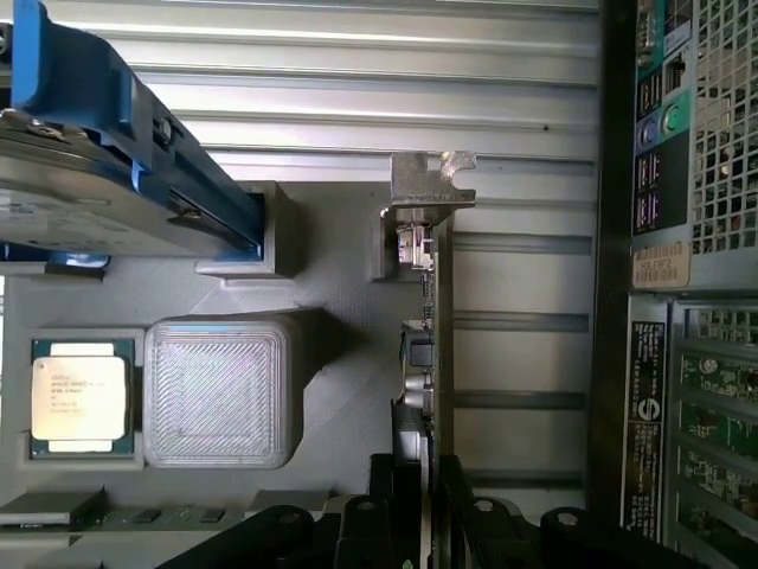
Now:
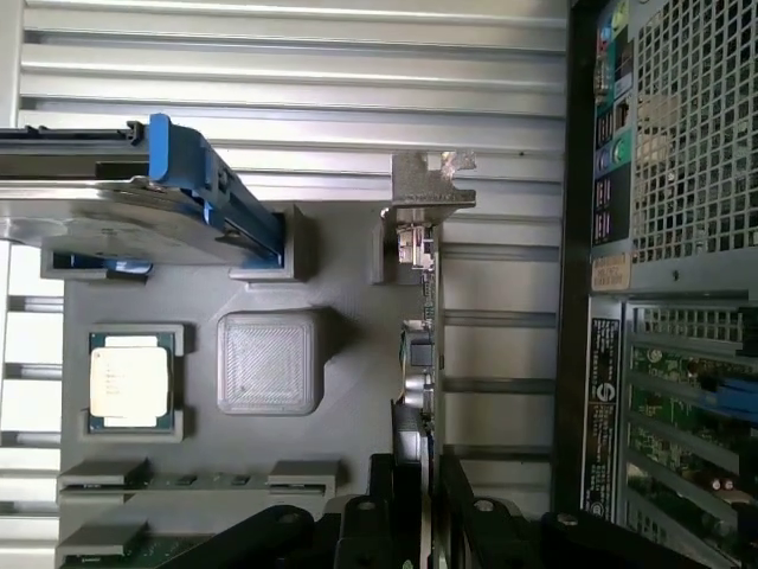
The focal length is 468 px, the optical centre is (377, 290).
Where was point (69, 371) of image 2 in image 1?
[7, 385]
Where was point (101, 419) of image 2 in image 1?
[45, 442]
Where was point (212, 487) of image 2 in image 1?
[176, 527]
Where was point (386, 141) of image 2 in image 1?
[387, 113]
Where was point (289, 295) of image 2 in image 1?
[272, 294]
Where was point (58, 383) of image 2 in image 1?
out of view
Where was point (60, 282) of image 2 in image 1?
[3, 279]
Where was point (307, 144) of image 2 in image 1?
[294, 115]
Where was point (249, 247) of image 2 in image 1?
[218, 233]
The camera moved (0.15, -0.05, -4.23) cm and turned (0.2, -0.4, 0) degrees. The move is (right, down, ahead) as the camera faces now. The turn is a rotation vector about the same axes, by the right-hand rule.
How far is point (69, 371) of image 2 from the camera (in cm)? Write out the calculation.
Same point in image 1: (7, 385)
Lens distortion: small
Corrected for the turn = (7, 385) rotated by (-0.2, 0.4, 0) degrees = (12, 386)
Shift in x = 12 - 69 = -57 px
Pixels from centre = 12 - 377 = -365 px
Depth = (focal length × move right - pixels from centre × move ahead) / shift = (468 × 0.15 - (-365) × (-4.23)) / (-57) = (70.2 - 1543.95) / (-57) = -1473.75 / (-57) = 25.9 cm
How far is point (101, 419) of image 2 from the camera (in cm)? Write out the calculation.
Same point in image 1: (45, 442)
Lens distortion: small
Corrected for the turn = (45, 442) rotated by (-0.2, 0.4, 0) degrees = (50, 443)
Shift in x = 50 - 101 = -51 px
Pixels from centre = 50 - 377 = -327 px
Depth = (focal length × move right - pixels from centre × move ahead) / shift = (468 × 0.15 - (-327) × (-4.23)) / (-51) = (70.2 - 1383.21) / (-51) = -1313.01 / (-51) = 25.7 cm
